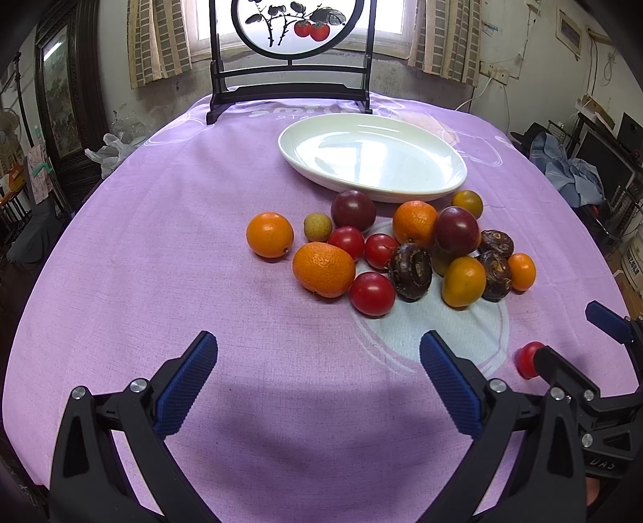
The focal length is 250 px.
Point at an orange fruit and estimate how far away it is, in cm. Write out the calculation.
Location: (322, 267)
Endpoints: (295, 255), (352, 282)
Size in pixels = √((352 − 295)² + (282 − 255)²) = 63 px
True size ≈ 4.3 cm
Depth = focal length × true size ÷ size in pixels = 250 × 4.3 ÷ 63 = 17.1 cm
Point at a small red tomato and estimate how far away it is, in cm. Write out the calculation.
Location: (371, 295)
Endpoints: (352, 283), (393, 305)
Size in pixels = √((393 − 352)² + (305 − 283)²) = 47 px
True size ≈ 3.2 cm
Depth = focal length × true size ÷ size in pixels = 250 × 3.2 ÷ 47 = 17.0 cm
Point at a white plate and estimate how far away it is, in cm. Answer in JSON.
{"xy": [394, 160], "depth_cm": 31.4}
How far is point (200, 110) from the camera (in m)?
0.467
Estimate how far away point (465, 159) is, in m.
0.354
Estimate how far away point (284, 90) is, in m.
0.454
